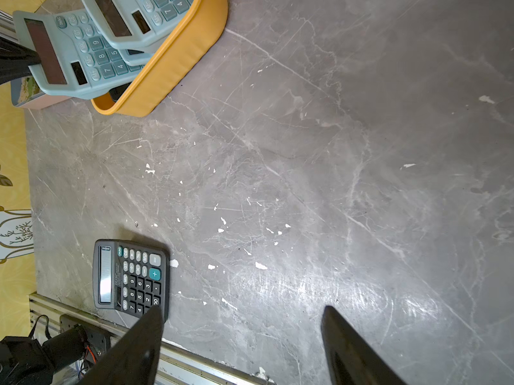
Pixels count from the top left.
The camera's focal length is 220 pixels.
Measured at the fingertips, my distance to the black calculator near column 130, row 265 is 34 cm.
Per the wrist feed, pointing the jaws at the light-blue calculator near column 83, row 67 needs a move up.
Measured left/right from the fingertips, the light-blue calculator near column 83, row 67 sits 21 cm left.
